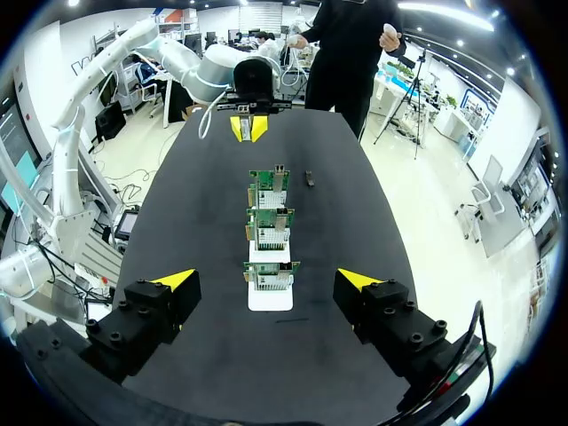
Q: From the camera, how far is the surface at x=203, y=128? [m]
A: Approximately 0.631 m.
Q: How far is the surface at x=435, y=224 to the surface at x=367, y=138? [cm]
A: Approximately 133.6 cm.
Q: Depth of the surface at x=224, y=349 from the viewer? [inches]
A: Approximately 9.9 in.
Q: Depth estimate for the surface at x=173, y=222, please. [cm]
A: Approximately 39.7 cm.
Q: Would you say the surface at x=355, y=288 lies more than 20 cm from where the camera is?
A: No.
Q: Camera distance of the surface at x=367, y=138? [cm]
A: Approximately 207.7 cm.
